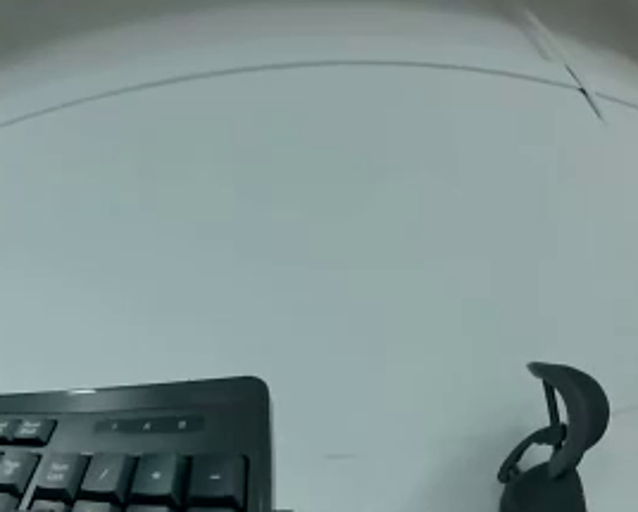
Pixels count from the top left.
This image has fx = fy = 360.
Given 400 millimetres, is the spot at x=246, y=358 nearer the camera than that? Yes or no?
Answer:
no
Distance from the spot at x=10, y=179 to the spot at x=91, y=213 in mm? Answer in a sentence.
Answer:
That's roughly 351 millimetres.
The spot at x=186, y=344 vs the spot at x=163, y=58: is the first one farther from the camera? Yes or no?
Answer:
no
From the camera's point of view, is the spot at x=41, y=103 or the spot at x=91, y=213 farther away? Answer in a sentence.
Answer:
The spot at x=41, y=103 is deeper.
Which is nearer in depth, the spot at x=429, y=467 or the spot at x=10, y=179? Answer in a sentence.
Answer:
The spot at x=429, y=467 is closer.
Find the distance between the spot at x=246, y=358 and the spot at x=186, y=344. Measure in mm. Tell me briefly.
Answer:
130 millimetres
Quick check: how far is the spot at x=41, y=103 from the spot at x=163, y=58 in mm? Tell me briefly.
Answer:
About 454 millimetres, straight-line.
